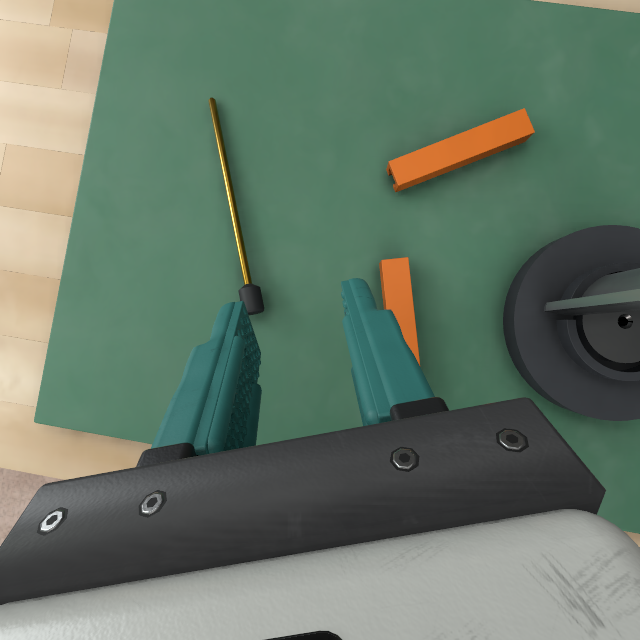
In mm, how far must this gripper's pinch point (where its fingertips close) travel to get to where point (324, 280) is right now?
84

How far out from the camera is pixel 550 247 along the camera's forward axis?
8.41 inches

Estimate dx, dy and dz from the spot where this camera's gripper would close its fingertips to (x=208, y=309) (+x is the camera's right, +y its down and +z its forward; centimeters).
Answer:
(-6.4, -0.6, 8.1)

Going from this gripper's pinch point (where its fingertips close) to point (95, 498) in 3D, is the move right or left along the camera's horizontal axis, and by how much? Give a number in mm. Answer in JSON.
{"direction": "left", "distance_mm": 31}

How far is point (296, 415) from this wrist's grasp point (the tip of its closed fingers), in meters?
0.10

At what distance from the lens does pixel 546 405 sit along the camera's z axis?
224 mm

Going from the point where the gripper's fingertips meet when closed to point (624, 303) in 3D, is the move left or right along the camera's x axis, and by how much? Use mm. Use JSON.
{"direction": "right", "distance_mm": 141}

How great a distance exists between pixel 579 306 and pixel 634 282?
24 millimetres

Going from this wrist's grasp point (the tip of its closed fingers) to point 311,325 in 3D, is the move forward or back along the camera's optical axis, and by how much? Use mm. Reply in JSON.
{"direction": "forward", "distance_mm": 78}

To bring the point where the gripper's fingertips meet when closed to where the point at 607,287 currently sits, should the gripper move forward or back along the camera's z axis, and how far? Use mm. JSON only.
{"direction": "forward", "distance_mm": 33}

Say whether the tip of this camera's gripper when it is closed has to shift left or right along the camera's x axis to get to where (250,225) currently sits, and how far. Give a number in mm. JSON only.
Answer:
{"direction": "left", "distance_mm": 37}

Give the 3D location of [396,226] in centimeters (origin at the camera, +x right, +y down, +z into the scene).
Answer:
(5.0, -6.1, 23.2)

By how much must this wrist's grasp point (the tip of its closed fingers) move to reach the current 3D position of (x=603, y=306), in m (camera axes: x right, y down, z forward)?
(0.143, -0.006, 0.015)

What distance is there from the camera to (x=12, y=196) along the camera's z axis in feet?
0.83

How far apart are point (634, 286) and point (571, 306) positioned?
0.03 meters

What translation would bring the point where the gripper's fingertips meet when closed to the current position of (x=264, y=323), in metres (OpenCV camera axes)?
(-0.027, 0.003, 0.079)

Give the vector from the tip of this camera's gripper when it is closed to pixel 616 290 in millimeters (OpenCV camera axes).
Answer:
(158, -14, 25)

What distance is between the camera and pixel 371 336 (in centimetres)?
10.7

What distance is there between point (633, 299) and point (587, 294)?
56mm

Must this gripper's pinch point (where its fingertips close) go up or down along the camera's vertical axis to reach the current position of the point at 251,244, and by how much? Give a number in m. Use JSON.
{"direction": "up", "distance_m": 0.049}
